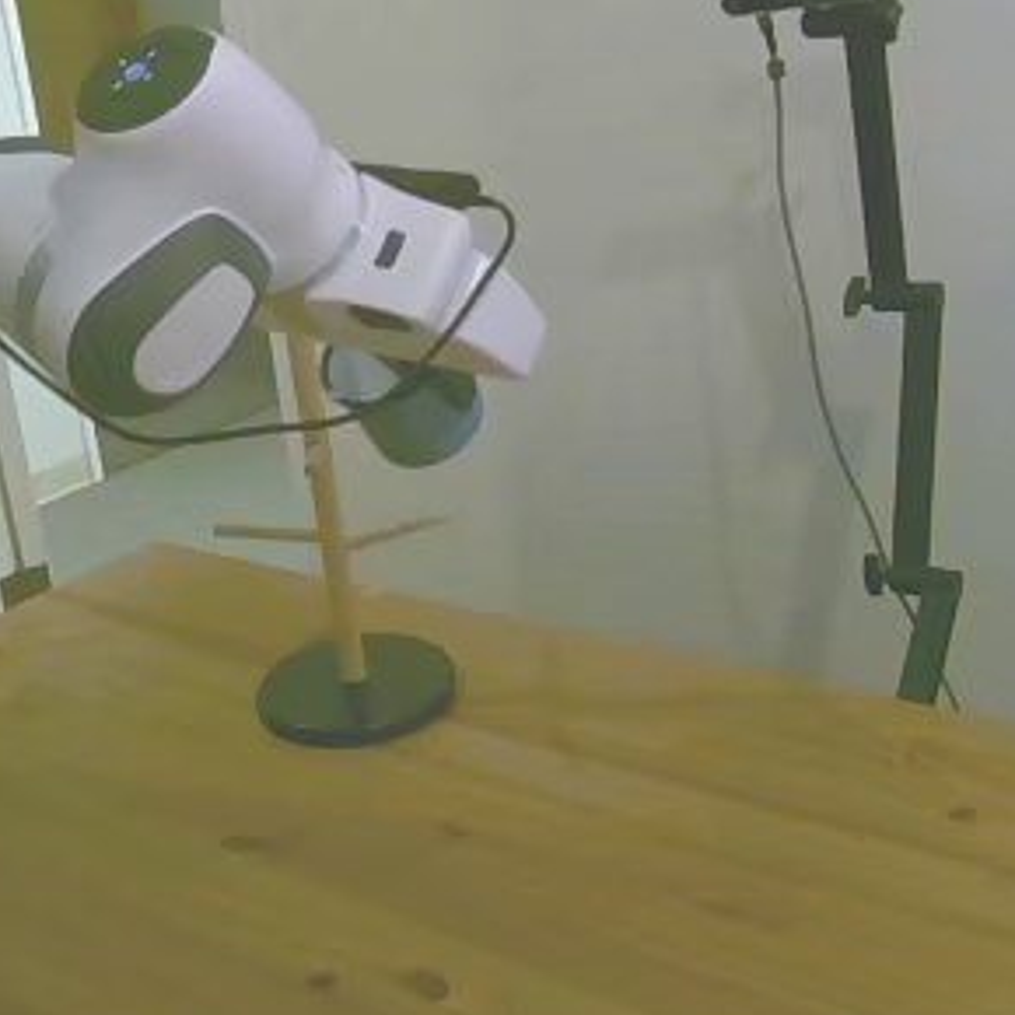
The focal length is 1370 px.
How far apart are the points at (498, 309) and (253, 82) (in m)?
0.176
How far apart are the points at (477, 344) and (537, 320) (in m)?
0.049
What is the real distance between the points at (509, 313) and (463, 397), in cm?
15.1
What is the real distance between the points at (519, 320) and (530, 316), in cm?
1.0
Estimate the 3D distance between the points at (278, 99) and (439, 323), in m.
0.140
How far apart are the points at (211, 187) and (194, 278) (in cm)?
4.2
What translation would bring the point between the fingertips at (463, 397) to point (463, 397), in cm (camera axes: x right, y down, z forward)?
-0.1, 0.0, -1.8
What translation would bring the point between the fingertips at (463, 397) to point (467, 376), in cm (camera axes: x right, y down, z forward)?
0.1, -1.3, -2.2
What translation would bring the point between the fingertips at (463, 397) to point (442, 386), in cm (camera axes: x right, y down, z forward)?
-1.6, -0.7, -4.5
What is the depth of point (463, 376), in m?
0.847
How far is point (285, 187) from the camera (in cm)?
64.1
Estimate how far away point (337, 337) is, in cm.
79.9
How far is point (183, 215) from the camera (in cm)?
61.8
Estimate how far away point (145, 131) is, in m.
0.593
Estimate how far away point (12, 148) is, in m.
0.698
